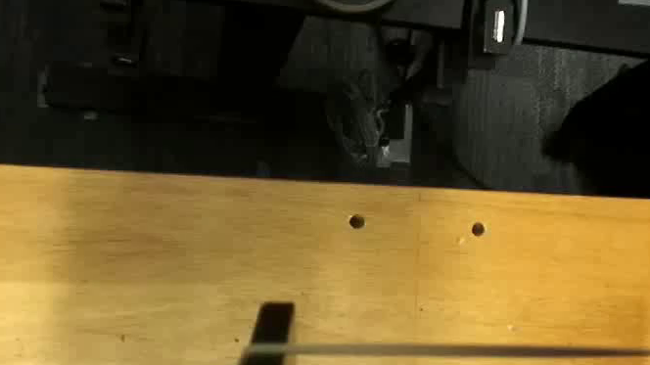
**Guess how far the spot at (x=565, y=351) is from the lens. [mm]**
465 millimeters.

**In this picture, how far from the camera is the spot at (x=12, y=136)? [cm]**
117.3 centimeters.

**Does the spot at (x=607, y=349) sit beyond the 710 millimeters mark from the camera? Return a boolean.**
False

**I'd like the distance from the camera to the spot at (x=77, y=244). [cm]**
42.2 centimeters.

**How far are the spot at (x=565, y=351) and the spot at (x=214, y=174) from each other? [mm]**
822 millimeters.

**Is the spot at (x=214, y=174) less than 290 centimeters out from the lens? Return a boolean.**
True

